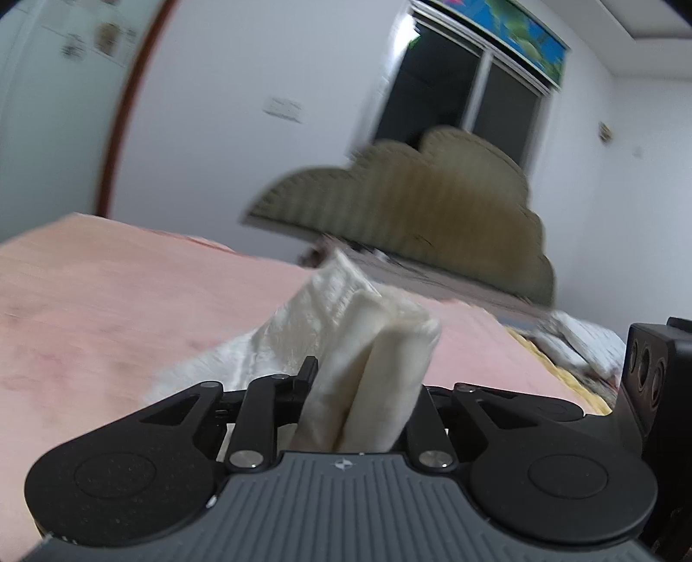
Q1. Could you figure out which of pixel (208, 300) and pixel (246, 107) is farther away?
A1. pixel (246, 107)

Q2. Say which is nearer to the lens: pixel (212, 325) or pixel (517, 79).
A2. pixel (212, 325)

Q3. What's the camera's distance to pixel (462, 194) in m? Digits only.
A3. 1.60

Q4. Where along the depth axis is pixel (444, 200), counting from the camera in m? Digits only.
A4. 1.60

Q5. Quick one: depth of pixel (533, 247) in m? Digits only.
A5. 1.76

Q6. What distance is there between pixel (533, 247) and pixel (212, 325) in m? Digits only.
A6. 1.94

